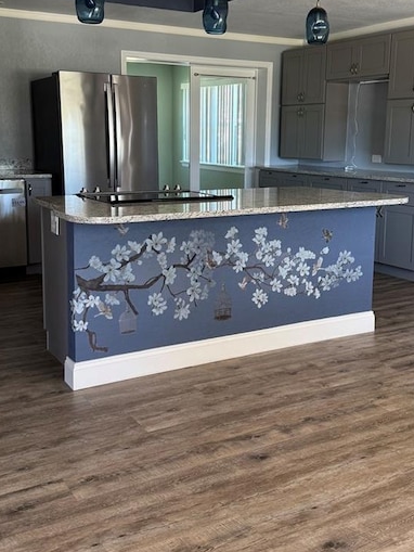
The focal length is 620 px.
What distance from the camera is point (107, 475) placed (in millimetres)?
2490

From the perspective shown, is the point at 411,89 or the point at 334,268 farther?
the point at 411,89

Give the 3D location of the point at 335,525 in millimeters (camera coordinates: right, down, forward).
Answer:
(441, 852, 2192)

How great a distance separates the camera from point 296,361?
370cm

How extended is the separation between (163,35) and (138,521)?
528cm

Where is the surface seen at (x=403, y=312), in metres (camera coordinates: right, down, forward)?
(1.46, 0.27, 4.64)

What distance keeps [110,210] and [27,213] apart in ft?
8.69

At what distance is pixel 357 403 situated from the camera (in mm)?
3138

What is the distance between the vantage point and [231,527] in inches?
85.7

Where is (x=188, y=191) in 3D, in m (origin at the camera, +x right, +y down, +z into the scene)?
(-0.13, -0.57, 4.14)

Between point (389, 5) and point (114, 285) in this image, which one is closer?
point (114, 285)

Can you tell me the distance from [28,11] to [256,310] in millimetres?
3675

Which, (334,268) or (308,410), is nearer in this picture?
(308,410)

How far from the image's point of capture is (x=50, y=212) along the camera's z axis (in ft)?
11.2

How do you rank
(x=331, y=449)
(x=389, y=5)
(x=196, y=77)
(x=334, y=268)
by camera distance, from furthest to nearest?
(x=196, y=77), (x=389, y=5), (x=334, y=268), (x=331, y=449)

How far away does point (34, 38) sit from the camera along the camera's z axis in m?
5.69

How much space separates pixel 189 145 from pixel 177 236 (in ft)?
11.9

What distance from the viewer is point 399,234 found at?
5512 mm

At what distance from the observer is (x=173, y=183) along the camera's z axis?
7971 millimetres

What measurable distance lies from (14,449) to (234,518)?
1016 millimetres

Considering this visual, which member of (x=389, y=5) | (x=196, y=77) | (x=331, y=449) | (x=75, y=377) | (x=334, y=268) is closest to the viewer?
(x=331, y=449)

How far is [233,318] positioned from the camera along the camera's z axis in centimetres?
372

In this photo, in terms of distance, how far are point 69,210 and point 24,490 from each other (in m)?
1.31
